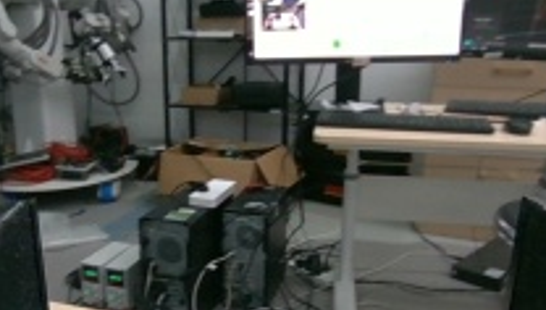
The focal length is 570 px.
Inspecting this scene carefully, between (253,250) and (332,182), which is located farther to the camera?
(332,182)

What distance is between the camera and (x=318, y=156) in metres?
2.955

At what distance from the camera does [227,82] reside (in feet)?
11.055

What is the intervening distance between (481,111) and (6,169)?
7.290 feet

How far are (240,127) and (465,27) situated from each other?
73.59 inches

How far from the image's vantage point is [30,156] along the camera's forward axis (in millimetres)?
2895

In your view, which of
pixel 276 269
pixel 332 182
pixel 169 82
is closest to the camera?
pixel 276 269

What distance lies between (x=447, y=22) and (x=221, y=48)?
1.946m

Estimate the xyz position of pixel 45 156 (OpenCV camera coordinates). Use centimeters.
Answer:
(-119.1, 0.4, 290.0)

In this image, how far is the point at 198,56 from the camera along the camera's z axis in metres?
3.473

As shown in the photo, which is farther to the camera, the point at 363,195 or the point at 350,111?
the point at 363,195

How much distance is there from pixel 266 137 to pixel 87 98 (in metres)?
1.162

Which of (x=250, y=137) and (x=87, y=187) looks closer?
(x=87, y=187)

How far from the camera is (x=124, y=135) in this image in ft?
10.953

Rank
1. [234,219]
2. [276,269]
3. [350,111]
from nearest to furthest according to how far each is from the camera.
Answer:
[350,111], [234,219], [276,269]

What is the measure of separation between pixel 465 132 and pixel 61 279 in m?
1.478

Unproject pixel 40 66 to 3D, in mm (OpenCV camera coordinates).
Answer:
(-1130, -429, 2718)

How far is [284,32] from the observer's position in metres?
1.734

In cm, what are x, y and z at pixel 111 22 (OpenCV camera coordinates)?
(-89.2, -72.8, 313.9)

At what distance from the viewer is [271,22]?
68.28 inches

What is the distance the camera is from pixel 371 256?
2.344 meters

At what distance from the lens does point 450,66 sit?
2432 millimetres

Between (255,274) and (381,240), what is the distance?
882 mm
